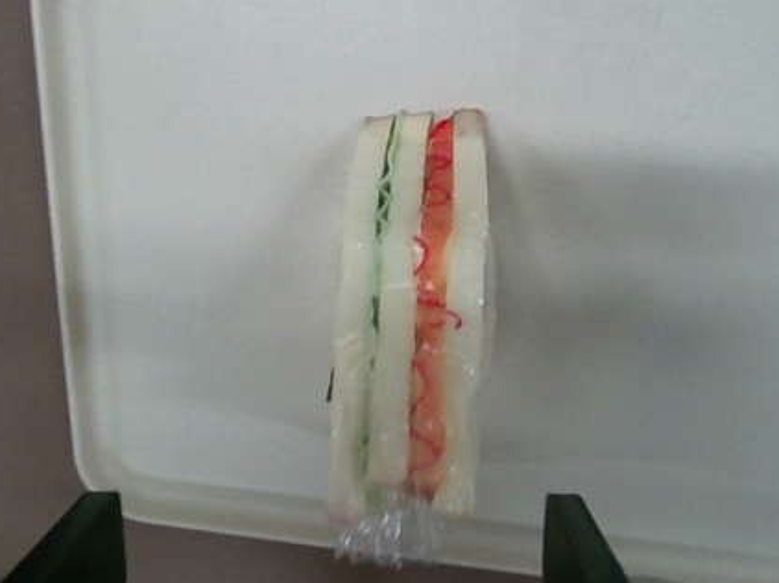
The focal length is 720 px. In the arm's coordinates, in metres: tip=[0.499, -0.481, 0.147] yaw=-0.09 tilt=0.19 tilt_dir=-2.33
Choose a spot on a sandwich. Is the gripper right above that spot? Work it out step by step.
Sandwich: at (414, 310)
Going straight down, the gripper lands at: (376, 376)
Error right in the image ≈ 0.011 m
Error up in the image ≈ 0.016 m
Image right, in the arm's axes = (cos(yaw), sin(yaw)) = (cos(-0.09), sin(-0.09)) = (0.996, -0.090)
Image up, in the arm's axes = (-sin(yaw), cos(yaw)) = (0.090, 0.996)
Move = error right * image right + error up * image up = 0.011 * (0.996, -0.090) + 0.016 * (0.090, 0.996) = (0.012, 0.015) m
Target = tip + move = (0.499, -0.481) + (0.012, 0.015) = (0.511, -0.466) m
Distance to move = sqrt(0.012^2 + 0.015^2) = 0.019 m
Lined up (within 0.02 m)? 0.019 < 0.02, so yes
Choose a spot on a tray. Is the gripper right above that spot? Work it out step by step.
Tray: at (683, 190)
Going straight down, the gripper lands at: (376, 376)
Error right in the image ≈ 0.109 m
Error up in the image ≈ 0.045 m
Image right, in the arm's axes = (cos(yaw), sin(yaw)) = (cos(-0.09), sin(-0.09)) = (0.996, -0.090)
Image up, in the arm's axes = (-sin(yaw), cos(yaw)) = (0.090, 0.996)
Move = error right * image right + error up * image up = 0.109 * (0.996, -0.090) + 0.045 * (0.090, 0.996) = (0.113, 0.035) m
Target = tip + move = (0.499, -0.481) + (0.113, 0.035) = (0.612, -0.446) m
Distance to move = sqrt(0.113^2 + 0.035^2) = 0.118 m
Lined up (within 0.02 m)? 0.118 >= 0.02, so no
